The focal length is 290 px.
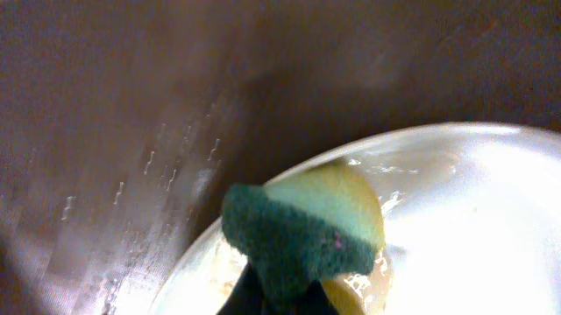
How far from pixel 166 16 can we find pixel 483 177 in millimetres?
109

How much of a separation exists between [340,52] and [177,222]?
7.6cm

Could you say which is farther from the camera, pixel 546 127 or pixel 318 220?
pixel 546 127

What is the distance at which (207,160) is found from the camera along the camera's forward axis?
0.09 metres

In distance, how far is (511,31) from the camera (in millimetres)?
88

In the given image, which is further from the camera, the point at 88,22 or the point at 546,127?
the point at 546,127

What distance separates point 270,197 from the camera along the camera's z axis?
0.240ft

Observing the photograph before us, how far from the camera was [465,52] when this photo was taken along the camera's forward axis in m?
0.09

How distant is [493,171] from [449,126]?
0.068ft

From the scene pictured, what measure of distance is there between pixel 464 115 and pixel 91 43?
0.380ft

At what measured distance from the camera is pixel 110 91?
0.08 m

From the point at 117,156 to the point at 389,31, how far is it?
0.09m

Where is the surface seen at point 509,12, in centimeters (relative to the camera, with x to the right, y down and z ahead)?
(7.0, -4.5, 8.6)

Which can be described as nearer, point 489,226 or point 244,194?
point 244,194

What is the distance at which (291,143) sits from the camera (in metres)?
0.09

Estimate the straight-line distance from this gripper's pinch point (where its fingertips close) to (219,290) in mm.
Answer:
23

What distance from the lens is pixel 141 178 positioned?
0.296 feet

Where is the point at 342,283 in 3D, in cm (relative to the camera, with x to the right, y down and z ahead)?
(2.1, 4.4, 9.8)

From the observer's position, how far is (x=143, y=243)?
0.10 m

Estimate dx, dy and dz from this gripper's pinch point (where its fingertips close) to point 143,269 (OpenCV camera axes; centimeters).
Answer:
(-4.8, 0.6, 0.4)

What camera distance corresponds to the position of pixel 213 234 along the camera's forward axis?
9.5cm

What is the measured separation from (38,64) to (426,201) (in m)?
0.12

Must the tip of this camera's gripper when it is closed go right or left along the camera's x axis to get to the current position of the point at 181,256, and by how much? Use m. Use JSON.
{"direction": "left", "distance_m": 0.034}

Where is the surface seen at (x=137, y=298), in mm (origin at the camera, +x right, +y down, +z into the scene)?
(-52, 51, 102)
